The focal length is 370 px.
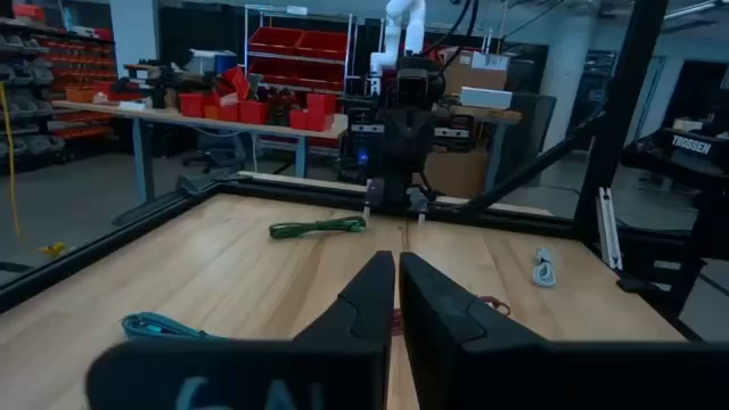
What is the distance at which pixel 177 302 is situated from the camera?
396mm

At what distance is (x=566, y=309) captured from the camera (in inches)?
18.35

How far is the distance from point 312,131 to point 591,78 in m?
4.194

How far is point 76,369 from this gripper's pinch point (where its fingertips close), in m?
0.327

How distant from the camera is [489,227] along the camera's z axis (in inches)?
28.32

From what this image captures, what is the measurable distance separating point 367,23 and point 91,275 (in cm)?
450.2

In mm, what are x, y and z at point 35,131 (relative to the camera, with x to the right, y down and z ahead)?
(-3051, -707, 3358)

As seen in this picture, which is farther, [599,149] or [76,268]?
[599,149]

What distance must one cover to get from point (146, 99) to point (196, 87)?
33.1cm

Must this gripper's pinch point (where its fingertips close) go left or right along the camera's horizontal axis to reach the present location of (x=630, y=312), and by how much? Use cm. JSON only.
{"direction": "right", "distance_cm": 33.2}

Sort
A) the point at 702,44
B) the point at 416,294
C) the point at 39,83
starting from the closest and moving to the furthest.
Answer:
the point at 416,294 → the point at 39,83 → the point at 702,44

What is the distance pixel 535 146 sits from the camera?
288.3cm

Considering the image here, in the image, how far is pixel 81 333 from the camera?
33.6 centimetres

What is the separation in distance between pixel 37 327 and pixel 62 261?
0.111m

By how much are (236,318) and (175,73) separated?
261.8cm

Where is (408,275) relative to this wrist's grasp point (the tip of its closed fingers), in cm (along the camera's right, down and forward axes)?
(0.0, -0.2, -1.6)

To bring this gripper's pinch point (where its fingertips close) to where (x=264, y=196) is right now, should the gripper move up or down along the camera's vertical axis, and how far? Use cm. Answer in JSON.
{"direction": "up", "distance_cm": 4.3}

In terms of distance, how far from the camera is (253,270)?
18.74 inches

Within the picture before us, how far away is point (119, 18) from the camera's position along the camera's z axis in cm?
401.9

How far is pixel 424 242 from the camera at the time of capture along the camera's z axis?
24.50 inches

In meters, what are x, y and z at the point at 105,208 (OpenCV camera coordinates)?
(-1.948, 0.005, 2.716)

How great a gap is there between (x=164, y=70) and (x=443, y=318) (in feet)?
9.443

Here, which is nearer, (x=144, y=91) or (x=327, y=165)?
(x=144, y=91)

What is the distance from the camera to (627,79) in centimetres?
60.3

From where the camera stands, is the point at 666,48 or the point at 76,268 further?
the point at 666,48

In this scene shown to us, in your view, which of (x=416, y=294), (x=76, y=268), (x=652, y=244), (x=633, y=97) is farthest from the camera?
(x=652, y=244)

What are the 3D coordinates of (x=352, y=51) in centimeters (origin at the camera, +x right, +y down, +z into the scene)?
(-17.2, -184.7, 433.9)
